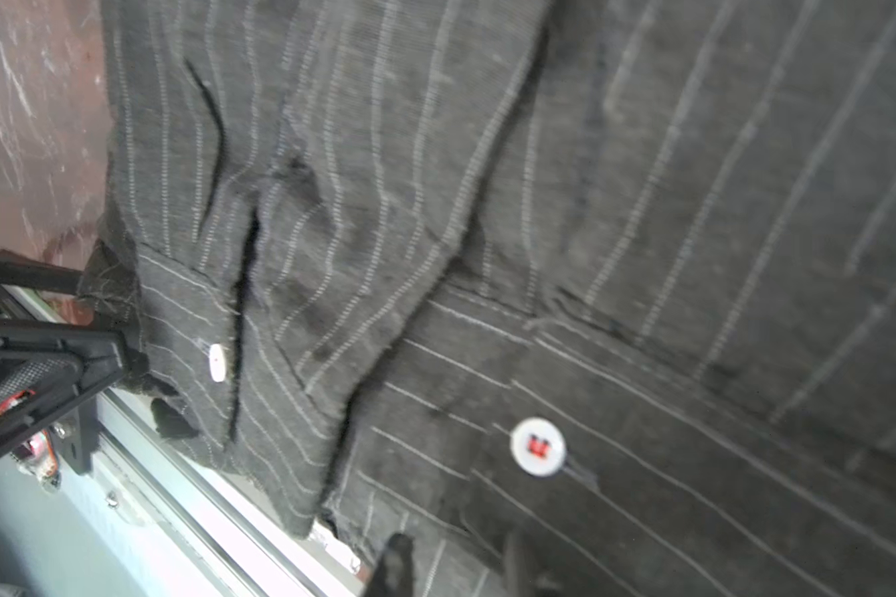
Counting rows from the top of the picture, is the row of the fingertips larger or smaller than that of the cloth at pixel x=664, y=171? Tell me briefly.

The row number is larger for the fingertips.

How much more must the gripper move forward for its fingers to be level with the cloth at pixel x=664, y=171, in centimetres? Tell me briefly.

2.4 centimetres in the pointing direction.

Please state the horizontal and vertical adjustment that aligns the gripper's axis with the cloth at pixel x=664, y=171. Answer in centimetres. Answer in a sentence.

Shift 4.1 centimetres right and 6.9 centimetres up.

